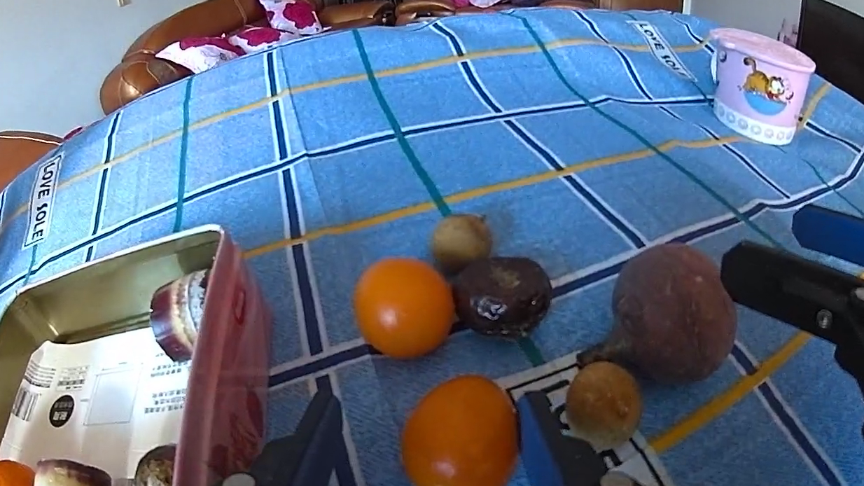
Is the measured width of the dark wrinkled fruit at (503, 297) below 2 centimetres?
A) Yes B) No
B
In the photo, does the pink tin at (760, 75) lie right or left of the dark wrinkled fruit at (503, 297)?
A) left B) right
B
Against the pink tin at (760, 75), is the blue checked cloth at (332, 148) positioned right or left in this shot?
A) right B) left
B
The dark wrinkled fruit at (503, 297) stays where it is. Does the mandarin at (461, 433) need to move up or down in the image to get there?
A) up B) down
A
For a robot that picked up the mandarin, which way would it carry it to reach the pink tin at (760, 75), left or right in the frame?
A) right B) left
A
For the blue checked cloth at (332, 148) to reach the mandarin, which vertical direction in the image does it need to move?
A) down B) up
A
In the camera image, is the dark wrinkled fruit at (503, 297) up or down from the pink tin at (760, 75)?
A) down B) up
A
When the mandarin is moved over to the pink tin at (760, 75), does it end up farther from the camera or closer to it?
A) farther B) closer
A
